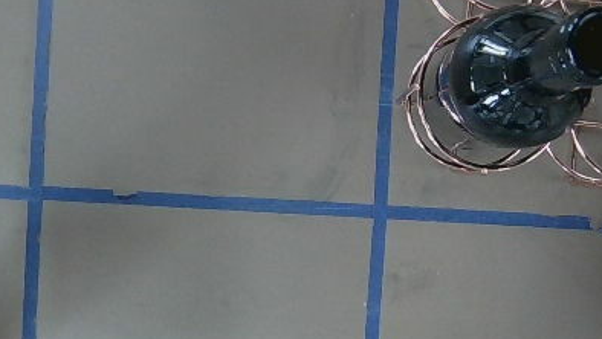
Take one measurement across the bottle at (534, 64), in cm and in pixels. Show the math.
Real size ≈ 6.7 cm
Endpoints: (483, 16), (582, 109)
Apparent size = √((582 − 483)² + (109 − 16)²) = 136 px
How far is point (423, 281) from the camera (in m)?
0.514
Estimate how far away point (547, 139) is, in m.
0.357
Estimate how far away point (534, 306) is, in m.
0.518
